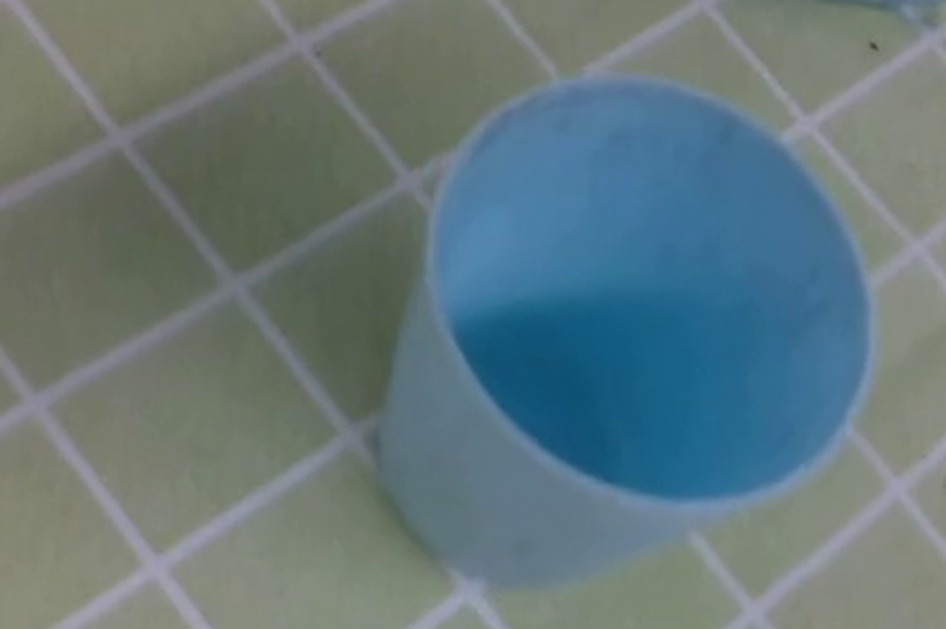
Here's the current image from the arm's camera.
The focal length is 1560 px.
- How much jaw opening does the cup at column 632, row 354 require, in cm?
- 9.5 cm
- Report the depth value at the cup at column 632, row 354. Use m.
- 0.333 m
